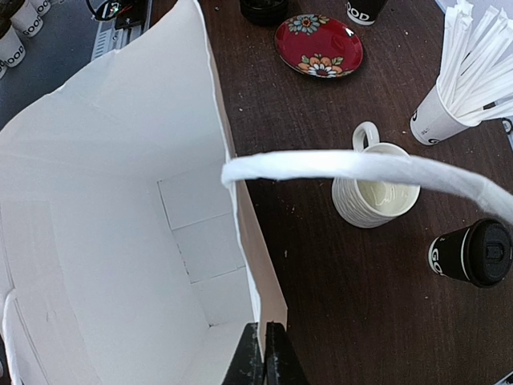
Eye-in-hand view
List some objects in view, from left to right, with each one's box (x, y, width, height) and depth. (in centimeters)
1. red floral plate: [275, 14, 88, 64]; 42.8 cm
2. white ceramic mug: [332, 122, 88, 107]; 29.1 cm
3. white paper cup: [410, 82, 63, 63]; 33.9 cm
4. black paper cup: [428, 219, 85, 69]; 23.6 cm
5. white paper-wrapped straw: [439, 7, 19, 83]; 21.3 cm
6. white paper-wrapped straw: [442, 15, 30, 91]; 21.2 cm

